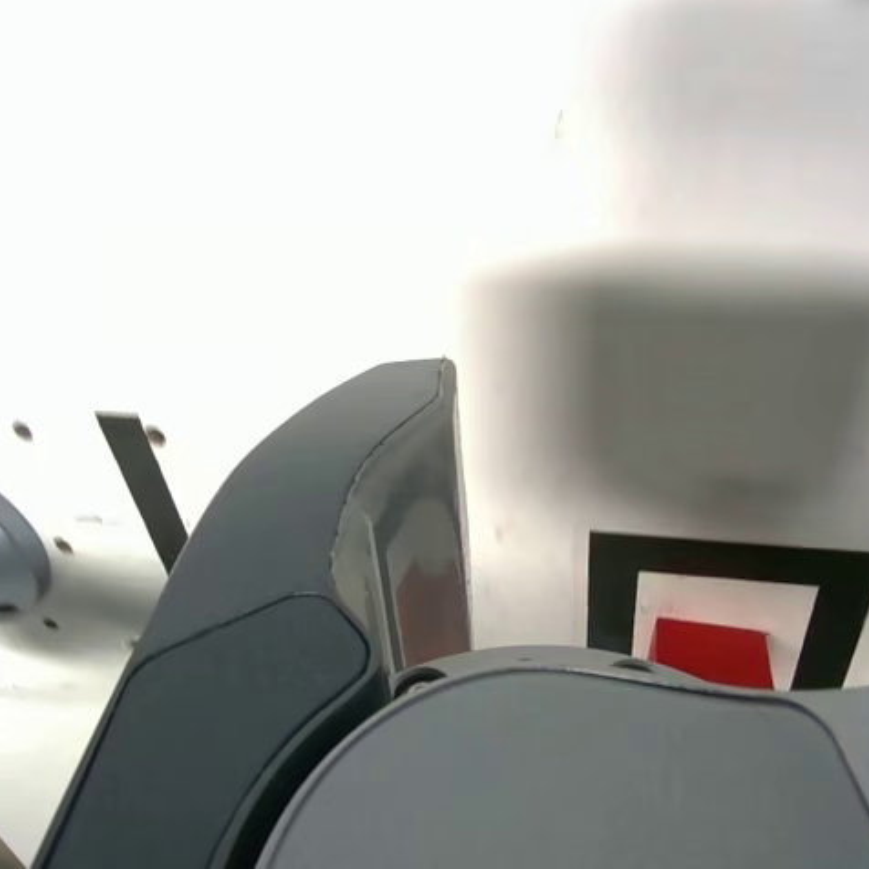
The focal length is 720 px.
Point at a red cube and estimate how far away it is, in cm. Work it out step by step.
Location: (712, 652)
Opposite edges: (650, 643), (769, 662)
Size in the image = sqrt((769 - 650)^2 + (662 - 643)^2) = 121 px
Real size: about 4.2 cm
Distance from the camera = focal length * real size / size in the image = 720 * 4.2 / 121 = 25.0 cm
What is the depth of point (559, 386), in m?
0.23
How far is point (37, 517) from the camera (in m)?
0.33
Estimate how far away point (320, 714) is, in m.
0.06
